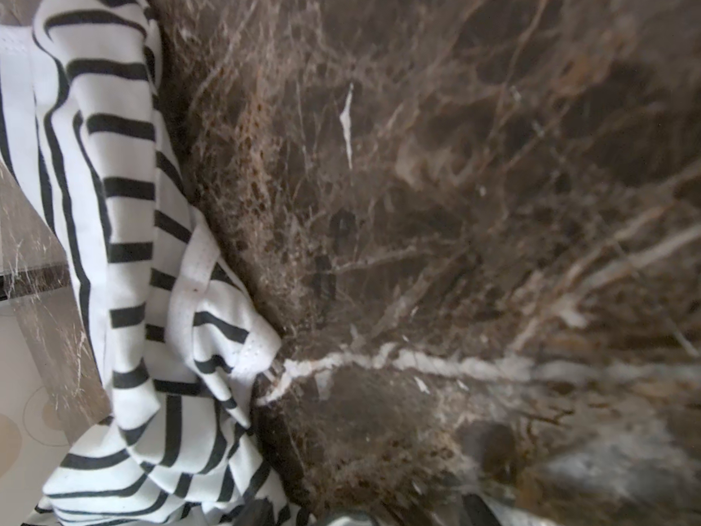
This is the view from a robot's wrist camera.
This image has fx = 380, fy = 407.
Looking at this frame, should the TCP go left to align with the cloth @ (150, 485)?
Yes.
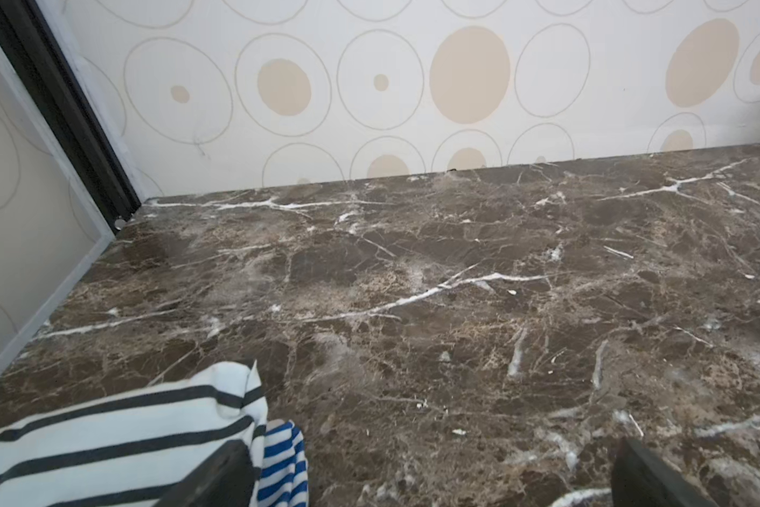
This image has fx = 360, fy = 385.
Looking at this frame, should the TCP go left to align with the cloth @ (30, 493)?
Yes.
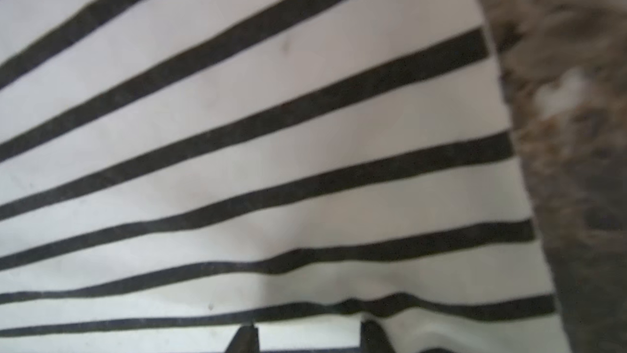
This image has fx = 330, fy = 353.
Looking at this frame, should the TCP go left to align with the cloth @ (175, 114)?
Yes.
